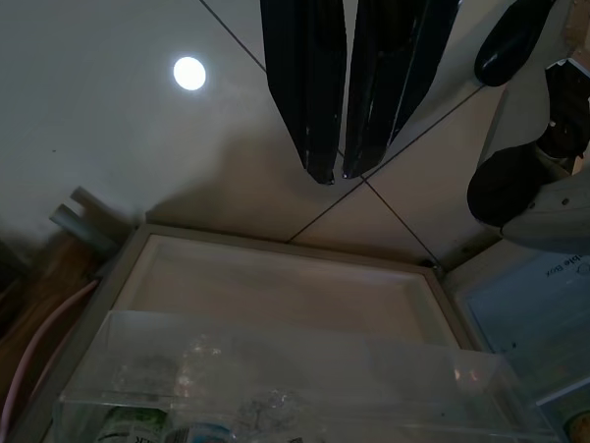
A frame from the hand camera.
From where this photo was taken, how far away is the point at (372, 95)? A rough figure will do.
3 inches
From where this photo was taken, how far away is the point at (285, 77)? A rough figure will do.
3 inches
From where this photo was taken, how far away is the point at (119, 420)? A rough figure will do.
12 inches
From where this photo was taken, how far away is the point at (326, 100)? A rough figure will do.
3 inches
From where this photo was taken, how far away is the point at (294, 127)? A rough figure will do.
3 inches
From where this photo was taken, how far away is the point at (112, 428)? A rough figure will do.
12 inches
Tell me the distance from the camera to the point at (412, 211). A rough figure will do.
28 inches
